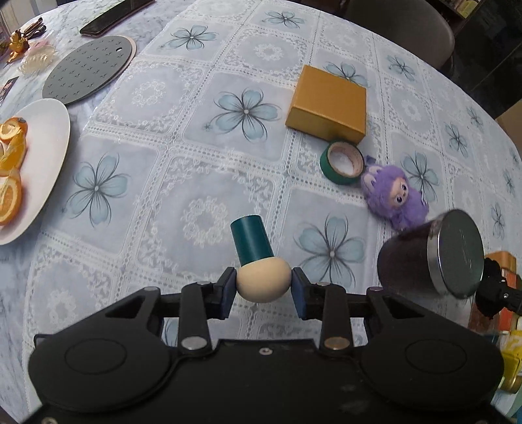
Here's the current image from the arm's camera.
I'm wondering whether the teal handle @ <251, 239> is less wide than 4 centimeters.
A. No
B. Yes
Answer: B. Yes
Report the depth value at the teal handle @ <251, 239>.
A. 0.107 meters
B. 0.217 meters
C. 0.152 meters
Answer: C. 0.152 meters
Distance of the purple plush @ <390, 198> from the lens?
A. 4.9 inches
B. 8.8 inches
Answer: B. 8.8 inches
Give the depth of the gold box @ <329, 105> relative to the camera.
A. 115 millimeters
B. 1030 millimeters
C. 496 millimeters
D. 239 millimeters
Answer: D. 239 millimeters
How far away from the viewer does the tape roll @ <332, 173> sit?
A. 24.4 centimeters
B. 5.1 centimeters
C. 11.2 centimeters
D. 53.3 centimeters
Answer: A. 24.4 centimeters
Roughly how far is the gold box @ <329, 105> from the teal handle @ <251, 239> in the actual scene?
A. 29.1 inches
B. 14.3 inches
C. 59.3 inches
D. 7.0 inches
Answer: D. 7.0 inches
